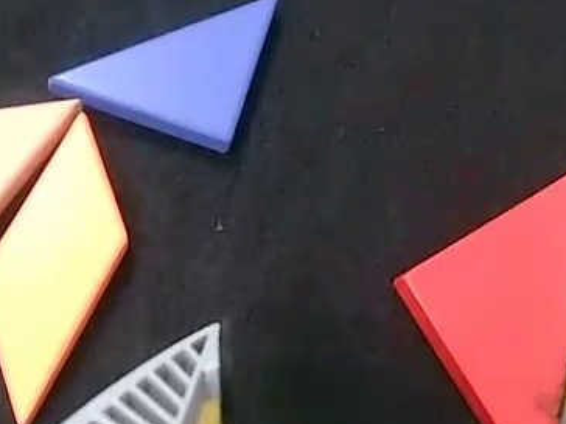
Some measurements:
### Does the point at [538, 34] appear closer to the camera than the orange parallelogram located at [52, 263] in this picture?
No.

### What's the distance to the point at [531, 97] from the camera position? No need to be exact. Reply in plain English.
I'd say 22 centimetres.

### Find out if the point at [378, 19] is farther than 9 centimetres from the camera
Yes.

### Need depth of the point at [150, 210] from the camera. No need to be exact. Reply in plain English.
Somewhere near 18 centimetres.

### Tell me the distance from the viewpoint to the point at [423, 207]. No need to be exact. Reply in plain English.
The point at [423, 207] sits about 20 centimetres away.

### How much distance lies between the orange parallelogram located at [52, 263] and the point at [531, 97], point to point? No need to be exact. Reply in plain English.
My estimate is 15 centimetres.

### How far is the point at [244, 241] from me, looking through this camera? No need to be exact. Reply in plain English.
18 centimetres or so.

